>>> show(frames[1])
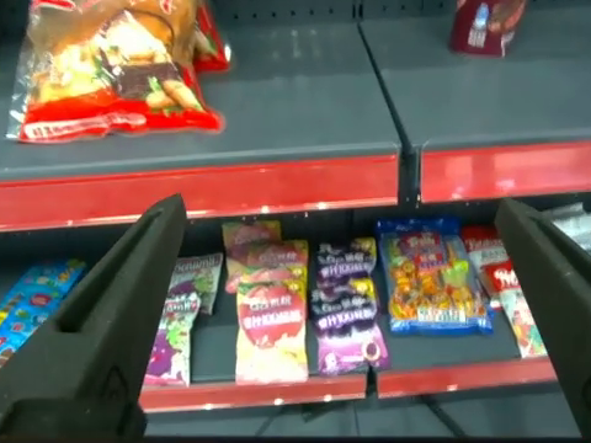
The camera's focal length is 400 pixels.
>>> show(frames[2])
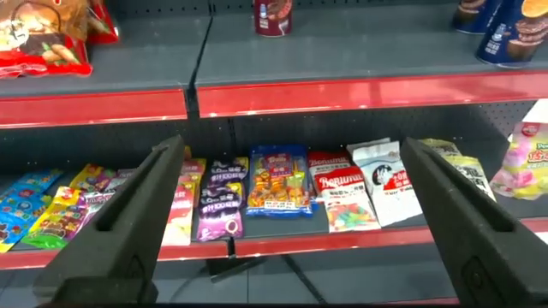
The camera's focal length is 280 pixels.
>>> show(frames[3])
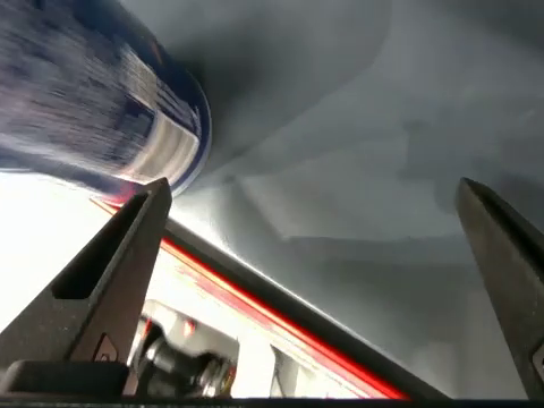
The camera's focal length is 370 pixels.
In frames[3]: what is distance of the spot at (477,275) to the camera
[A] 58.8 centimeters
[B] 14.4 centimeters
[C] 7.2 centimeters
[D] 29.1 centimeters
[B] 14.4 centimeters
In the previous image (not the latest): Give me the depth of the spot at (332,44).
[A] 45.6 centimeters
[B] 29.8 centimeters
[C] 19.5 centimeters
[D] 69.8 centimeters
[A] 45.6 centimeters
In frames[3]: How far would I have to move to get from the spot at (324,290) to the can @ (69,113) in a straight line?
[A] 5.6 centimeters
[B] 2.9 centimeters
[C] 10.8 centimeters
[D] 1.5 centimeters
[C] 10.8 centimeters
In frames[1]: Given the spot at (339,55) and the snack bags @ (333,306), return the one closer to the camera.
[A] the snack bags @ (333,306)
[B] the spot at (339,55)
[B] the spot at (339,55)
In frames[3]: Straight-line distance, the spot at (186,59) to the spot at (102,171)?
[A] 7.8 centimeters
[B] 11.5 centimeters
[A] 7.8 centimeters
